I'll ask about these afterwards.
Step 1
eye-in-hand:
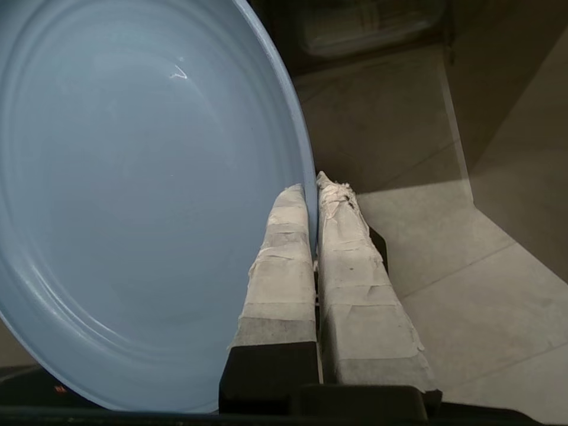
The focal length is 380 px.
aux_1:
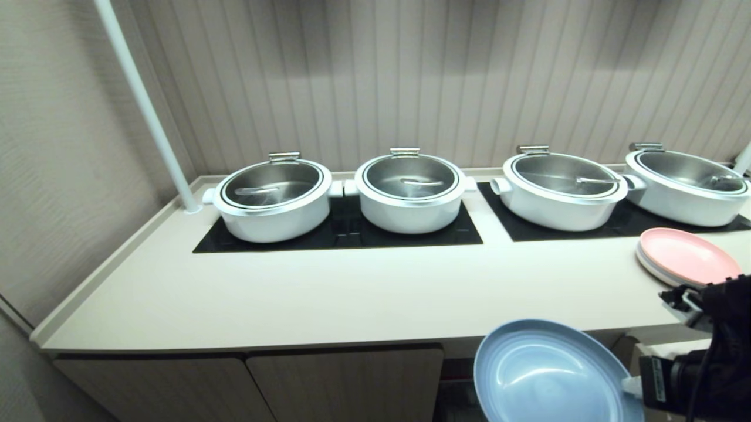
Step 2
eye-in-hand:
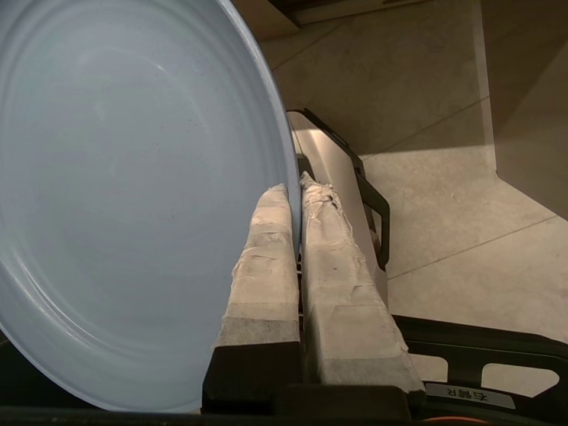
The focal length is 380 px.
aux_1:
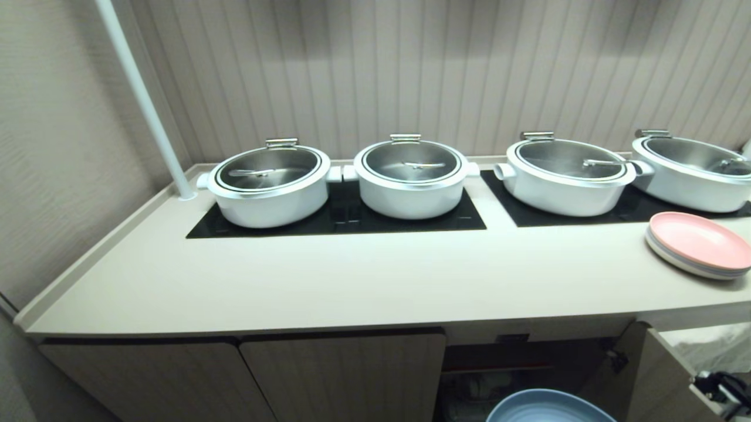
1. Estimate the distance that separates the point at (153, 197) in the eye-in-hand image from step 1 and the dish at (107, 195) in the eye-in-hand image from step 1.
2.5 cm.
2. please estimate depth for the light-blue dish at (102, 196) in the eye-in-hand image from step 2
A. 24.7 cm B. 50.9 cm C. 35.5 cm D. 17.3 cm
D. 17.3 cm
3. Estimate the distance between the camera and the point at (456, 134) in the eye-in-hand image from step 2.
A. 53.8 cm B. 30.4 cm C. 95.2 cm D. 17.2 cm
C. 95.2 cm
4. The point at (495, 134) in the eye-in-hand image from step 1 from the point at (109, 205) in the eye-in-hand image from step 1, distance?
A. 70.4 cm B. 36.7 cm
A. 70.4 cm
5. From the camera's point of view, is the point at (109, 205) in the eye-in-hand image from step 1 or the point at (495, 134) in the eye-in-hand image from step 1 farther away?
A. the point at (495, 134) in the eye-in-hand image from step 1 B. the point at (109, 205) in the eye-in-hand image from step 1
A. the point at (495, 134) in the eye-in-hand image from step 1
